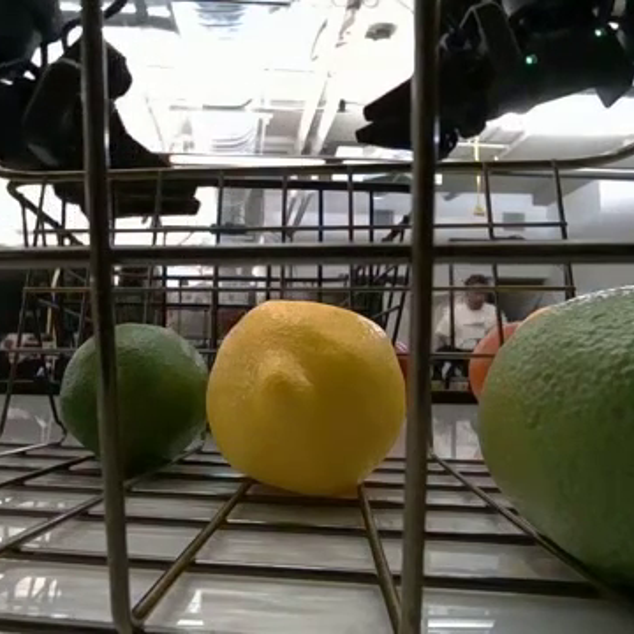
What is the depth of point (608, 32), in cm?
44.9
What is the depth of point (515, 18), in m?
0.49
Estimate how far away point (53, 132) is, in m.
0.33
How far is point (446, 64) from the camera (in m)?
0.43
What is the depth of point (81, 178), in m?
0.37
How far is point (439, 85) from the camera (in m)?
0.44
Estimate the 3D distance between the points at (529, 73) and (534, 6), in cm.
6.5
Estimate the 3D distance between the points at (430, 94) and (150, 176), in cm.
22.8
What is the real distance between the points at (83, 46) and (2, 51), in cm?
5.9
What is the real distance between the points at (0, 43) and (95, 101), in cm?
7.3
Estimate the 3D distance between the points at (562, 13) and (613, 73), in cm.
6.8
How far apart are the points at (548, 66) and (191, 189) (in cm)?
30.2
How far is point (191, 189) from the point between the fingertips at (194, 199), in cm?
2.2
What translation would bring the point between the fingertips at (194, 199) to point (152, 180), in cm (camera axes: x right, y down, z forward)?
-2.6, -0.7, -3.0
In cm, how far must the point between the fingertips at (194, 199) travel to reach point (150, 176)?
4.2
